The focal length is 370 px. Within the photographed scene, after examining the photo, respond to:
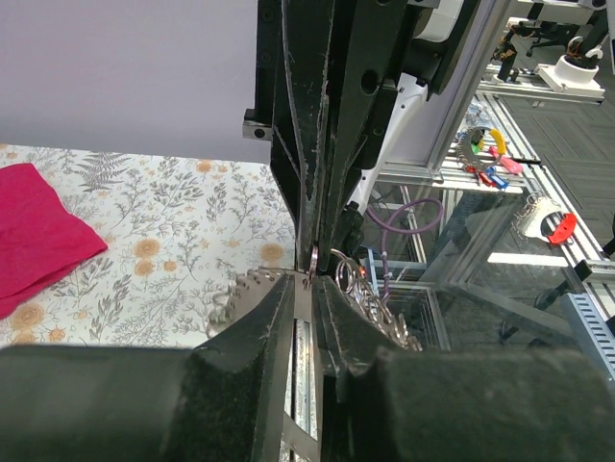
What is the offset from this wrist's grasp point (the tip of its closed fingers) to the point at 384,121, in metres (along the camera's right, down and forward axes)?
(0.043, -0.079, 0.047)

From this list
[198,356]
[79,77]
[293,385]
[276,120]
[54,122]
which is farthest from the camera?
[54,122]

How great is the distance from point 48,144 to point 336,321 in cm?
93.1

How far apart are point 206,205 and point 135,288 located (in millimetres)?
199

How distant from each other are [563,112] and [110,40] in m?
3.463

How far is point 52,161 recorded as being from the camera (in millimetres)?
720

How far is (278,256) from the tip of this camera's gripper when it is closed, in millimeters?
479

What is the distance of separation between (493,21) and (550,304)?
0.480 metres

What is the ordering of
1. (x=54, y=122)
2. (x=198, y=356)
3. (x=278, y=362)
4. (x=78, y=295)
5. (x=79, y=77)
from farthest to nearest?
(x=54, y=122) → (x=79, y=77) → (x=78, y=295) → (x=278, y=362) → (x=198, y=356)

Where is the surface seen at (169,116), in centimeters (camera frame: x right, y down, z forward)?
(-28.5, -24.2, 75.4)

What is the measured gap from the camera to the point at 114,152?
0.759 metres

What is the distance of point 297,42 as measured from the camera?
148 mm

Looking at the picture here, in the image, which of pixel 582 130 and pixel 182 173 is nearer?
pixel 182 173

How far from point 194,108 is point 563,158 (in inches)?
106.17

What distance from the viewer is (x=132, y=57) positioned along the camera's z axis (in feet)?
2.190

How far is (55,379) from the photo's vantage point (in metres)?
0.032

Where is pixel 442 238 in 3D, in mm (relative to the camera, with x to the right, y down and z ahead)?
(249, 4, 702)

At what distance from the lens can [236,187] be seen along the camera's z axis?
28.63 inches

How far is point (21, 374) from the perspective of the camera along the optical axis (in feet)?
0.105

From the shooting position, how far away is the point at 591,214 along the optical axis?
7.117ft

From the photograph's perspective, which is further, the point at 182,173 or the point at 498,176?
the point at 498,176

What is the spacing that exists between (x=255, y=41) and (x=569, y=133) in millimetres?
3007

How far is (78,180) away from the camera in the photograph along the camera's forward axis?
0.692 m

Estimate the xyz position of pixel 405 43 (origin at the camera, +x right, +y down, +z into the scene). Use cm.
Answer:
(4.6, -9.2, 17.8)

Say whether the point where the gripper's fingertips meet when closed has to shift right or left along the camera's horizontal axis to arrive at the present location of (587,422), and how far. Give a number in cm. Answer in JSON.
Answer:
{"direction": "right", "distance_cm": 2.6}

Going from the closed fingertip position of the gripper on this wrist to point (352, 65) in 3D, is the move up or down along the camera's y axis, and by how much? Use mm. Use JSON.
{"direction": "up", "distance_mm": 88}

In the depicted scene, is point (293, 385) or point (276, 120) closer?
point (276, 120)
